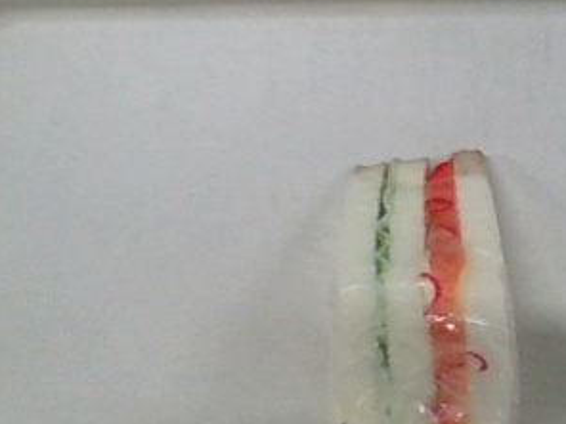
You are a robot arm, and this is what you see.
Measured from the camera, the sandwich seen at <419, 388> is 19.8 cm away.
Out of the surface at <415, 409> and the surface at <383, 42>, the one further from the camera is the surface at <383, 42>.
From the camera's viewpoint, the farther of the surface at <262, 333> and the surface at <484, 379> is the surface at <262, 333>.
Relative to the camera, the surface at <509, 220> sits at a depth of 25.7 cm.
From the look of it, the surface at <310, 92> is 27.1 cm from the camera.
The surface at <310, 92> lies at a distance from the sandwich seen at <419, 388> of about 12.0 cm.
